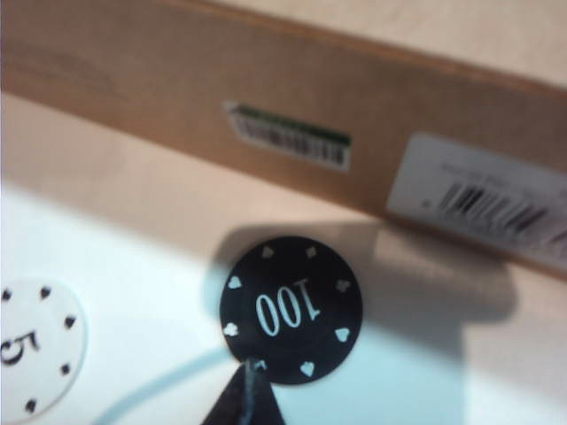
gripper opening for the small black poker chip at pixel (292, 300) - 3.8 cm
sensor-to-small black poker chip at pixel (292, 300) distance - 10.8 cm
